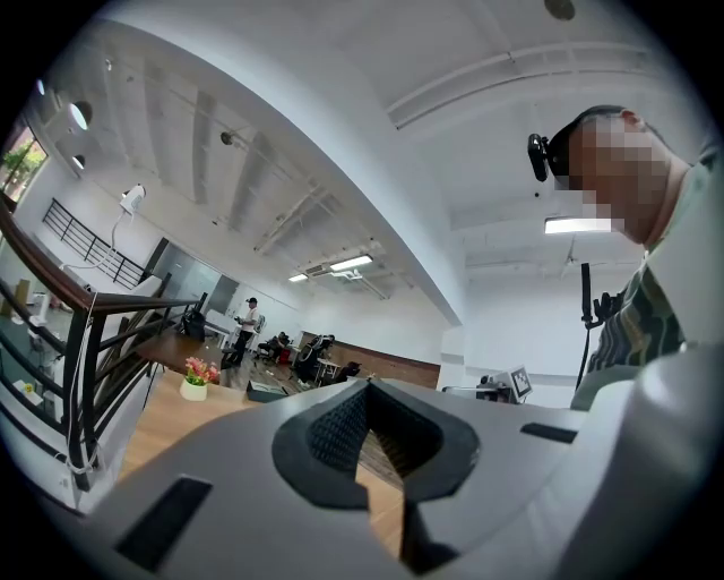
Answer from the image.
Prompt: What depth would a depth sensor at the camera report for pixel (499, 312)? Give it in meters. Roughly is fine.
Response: Around 2.5 metres.

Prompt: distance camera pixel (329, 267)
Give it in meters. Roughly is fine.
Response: Around 3.8 metres.

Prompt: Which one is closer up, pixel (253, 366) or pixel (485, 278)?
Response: Pixel (485, 278) is in front.

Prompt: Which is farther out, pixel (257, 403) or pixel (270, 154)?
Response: Pixel (270, 154) is further.

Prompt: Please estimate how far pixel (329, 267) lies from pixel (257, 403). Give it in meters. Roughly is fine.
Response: Around 3.2 metres.

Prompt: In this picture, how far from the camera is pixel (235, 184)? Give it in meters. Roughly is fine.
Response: That's 2.9 metres.

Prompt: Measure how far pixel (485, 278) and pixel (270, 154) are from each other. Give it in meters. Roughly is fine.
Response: Best guess: 4.4 metres.

